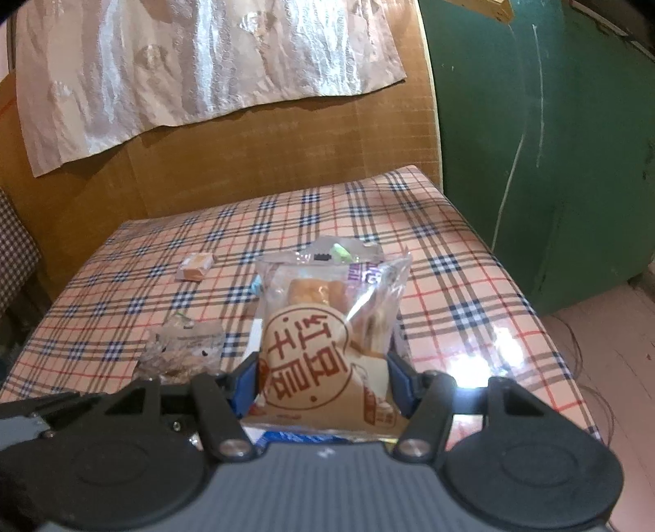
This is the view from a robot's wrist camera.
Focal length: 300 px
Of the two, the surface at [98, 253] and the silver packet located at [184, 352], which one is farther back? the surface at [98, 253]
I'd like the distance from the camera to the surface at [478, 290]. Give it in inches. 14.0 in
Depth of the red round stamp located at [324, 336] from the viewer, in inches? 4.6 in
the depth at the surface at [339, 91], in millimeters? 760 mm
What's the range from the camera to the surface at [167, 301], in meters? 0.444 m
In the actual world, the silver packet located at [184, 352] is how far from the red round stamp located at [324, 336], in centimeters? 30.1 cm
